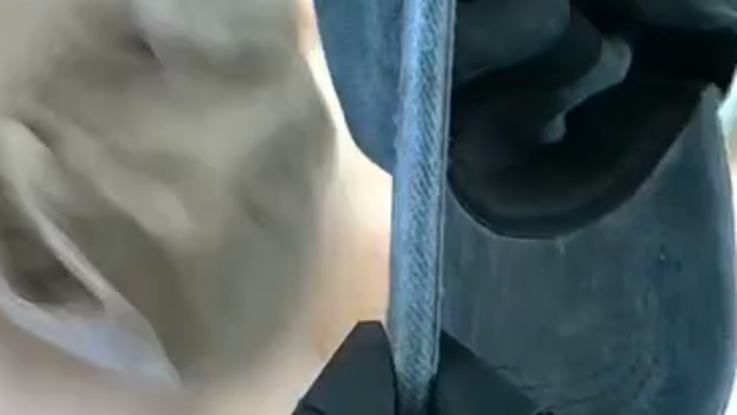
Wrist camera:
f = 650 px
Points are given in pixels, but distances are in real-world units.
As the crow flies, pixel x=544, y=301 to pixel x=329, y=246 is 6.0 inches.
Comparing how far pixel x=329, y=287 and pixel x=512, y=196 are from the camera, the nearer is pixel x=512, y=196.
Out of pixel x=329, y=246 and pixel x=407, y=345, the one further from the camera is pixel x=329, y=246.
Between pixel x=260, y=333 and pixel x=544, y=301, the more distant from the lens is pixel x=260, y=333.
